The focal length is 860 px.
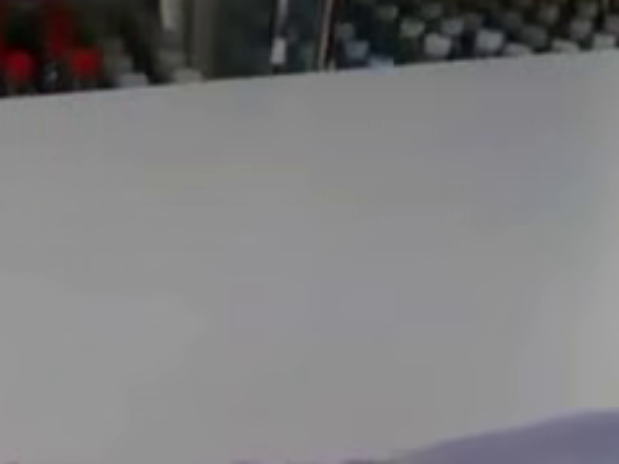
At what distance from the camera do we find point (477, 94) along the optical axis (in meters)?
0.498

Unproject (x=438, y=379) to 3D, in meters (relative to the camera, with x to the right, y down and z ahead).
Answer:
(0.041, 0.049, 0.292)

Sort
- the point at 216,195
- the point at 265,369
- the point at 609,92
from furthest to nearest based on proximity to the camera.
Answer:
the point at 609,92, the point at 216,195, the point at 265,369

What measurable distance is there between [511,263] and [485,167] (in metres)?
0.080

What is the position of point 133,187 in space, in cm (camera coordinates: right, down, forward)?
(-7.6, -1.9, 36.2)

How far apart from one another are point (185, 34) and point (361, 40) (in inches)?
10.36

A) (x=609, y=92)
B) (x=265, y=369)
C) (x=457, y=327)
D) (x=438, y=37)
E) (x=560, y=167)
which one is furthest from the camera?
(x=438, y=37)

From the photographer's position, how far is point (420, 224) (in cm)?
37.3

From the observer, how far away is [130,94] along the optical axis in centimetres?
43.8

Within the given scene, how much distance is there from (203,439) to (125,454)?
2.4 cm

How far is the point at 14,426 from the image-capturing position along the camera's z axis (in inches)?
9.39

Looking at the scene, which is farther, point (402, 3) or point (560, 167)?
point (402, 3)

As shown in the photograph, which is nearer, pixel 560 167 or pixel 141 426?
pixel 141 426

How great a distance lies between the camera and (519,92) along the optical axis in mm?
509

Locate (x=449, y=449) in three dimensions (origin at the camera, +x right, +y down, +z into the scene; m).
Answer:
(0.040, 0.065, 0.263)

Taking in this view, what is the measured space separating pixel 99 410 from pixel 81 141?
6.88 inches

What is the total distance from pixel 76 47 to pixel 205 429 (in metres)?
0.836

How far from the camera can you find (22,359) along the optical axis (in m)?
0.263

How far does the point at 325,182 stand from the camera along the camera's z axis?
391 millimetres

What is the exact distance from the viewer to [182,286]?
12.18 inches

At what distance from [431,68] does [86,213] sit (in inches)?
10.13

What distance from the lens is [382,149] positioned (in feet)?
1.400
